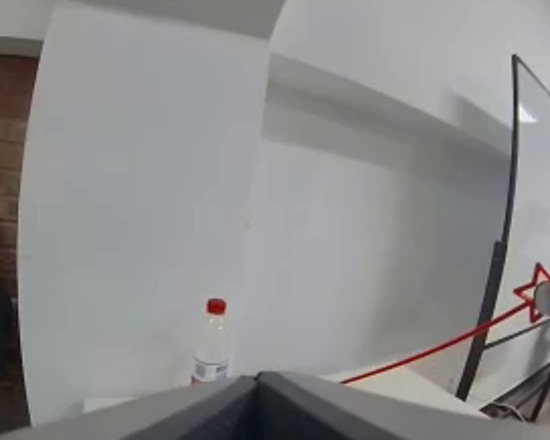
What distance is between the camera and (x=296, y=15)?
590 millimetres

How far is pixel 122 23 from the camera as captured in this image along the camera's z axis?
0.42 meters

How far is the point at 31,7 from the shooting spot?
386mm

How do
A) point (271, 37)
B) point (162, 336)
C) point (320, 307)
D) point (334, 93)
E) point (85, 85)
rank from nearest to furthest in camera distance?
point (85, 85), point (162, 336), point (271, 37), point (334, 93), point (320, 307)

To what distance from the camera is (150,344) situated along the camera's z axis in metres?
0.49

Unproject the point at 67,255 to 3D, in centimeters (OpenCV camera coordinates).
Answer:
(-33.5, 5.6, 42.4)

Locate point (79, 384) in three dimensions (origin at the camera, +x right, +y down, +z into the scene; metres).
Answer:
(-0.347, 0.302, 0.439)

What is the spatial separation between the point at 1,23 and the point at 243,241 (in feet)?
2.02

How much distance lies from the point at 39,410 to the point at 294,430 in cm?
61.9

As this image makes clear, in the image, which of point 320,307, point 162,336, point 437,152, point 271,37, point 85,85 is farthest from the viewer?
point 437,152

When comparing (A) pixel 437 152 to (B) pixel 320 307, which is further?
(A) pixel 437 152

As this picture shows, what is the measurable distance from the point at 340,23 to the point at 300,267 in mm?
617

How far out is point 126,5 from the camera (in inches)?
16.45

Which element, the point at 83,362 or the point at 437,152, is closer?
the point at 83,362

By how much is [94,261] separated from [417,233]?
3.226 feet

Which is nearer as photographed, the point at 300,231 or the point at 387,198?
the point at 300,231

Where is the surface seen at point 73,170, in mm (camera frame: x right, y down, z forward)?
(-316, -83, 418)

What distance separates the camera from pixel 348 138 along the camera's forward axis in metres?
0.86

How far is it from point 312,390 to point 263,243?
68.2cm

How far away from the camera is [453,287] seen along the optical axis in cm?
117.3

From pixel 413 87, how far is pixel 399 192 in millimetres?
334

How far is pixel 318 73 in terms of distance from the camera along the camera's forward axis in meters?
0.66

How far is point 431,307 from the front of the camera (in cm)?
111.5
